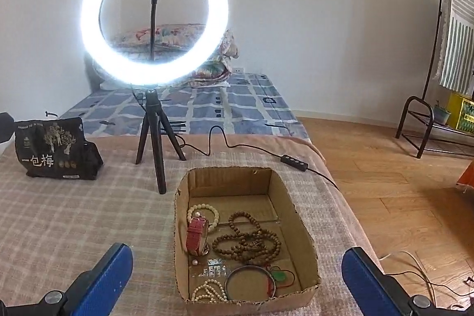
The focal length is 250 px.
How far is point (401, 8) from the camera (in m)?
1.331
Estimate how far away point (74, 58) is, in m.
0.942
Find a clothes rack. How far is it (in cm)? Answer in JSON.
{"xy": [425, 118], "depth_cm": 146.9}
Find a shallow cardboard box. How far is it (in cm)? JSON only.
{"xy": [254, 191], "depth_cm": 49.0}
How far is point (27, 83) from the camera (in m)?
0.654
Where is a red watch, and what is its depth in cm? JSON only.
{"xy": [197, 230], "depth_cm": 33.9}
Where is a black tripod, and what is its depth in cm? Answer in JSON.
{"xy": [154, 118], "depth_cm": 47.8}
